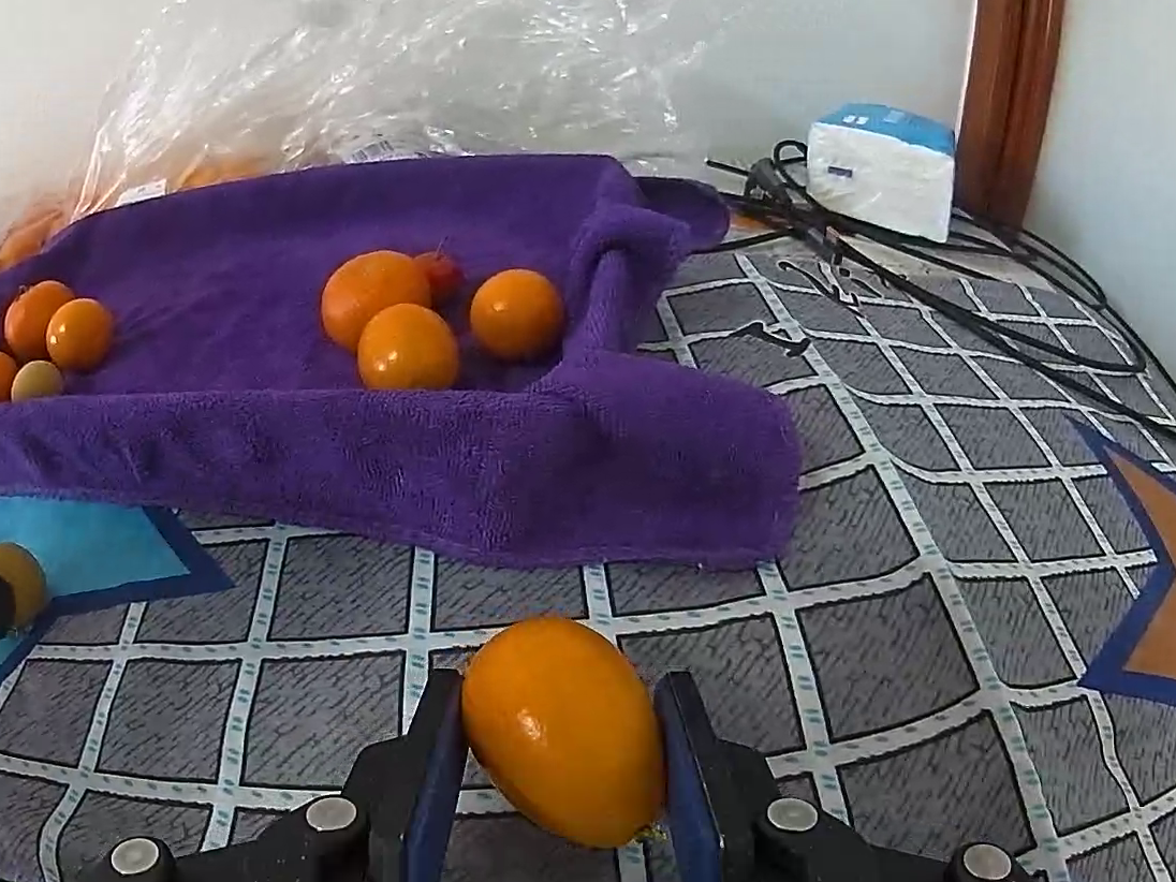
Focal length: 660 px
Judging by the image, how wide do you think the oval orange fruit at (562, 728) is?
=> It's about 0.029 meters across.
At what distance from the camera does the purple towel at (223, 403) appear?
=> 0.157 meters.
camera to the small red fruit at (438, 267) distance pls
=> 0.234 meters from the camera.
Guess how far the oval orange fruit at (562, 728) is from the lens.
=> I'd estimate 0.099 meters.
